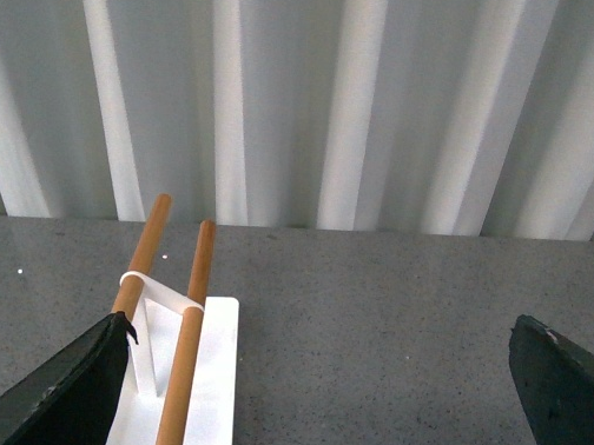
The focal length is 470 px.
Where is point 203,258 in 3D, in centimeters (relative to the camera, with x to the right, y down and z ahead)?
(-7.6, 2.9, 37.7)

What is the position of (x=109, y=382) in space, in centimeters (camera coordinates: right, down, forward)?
(-3.6, 3.1, 8.7)

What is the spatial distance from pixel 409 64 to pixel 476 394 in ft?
1.224

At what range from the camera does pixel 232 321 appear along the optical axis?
1.589 ft

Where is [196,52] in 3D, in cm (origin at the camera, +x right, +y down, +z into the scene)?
(-12.3, -20.7, 57.1)

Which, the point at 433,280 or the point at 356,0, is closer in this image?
the point at 356,0

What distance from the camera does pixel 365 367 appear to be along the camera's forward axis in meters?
0.448

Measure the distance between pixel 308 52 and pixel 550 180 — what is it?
366 millimetres

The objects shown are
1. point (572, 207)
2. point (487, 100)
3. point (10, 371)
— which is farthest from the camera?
point (572, 207)

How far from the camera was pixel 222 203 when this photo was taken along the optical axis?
0.660 metres

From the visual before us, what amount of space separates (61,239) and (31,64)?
221 mm

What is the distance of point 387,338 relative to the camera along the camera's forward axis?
0.487 meters

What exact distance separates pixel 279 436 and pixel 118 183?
0.405m

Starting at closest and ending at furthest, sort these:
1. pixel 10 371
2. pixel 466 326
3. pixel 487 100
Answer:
pixel 10 371, pixel 466 326, pixel 487 100

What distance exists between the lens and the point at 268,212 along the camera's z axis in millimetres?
664

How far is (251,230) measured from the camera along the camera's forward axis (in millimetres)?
667

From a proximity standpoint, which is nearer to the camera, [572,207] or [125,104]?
[125,104]

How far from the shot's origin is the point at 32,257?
564 mm

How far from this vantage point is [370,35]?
1.730ft

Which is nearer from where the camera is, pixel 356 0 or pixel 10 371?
pixel 10 371

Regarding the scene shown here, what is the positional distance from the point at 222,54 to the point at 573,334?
495 millimetres

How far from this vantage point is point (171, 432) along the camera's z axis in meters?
0.237

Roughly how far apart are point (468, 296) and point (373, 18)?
0.334 m
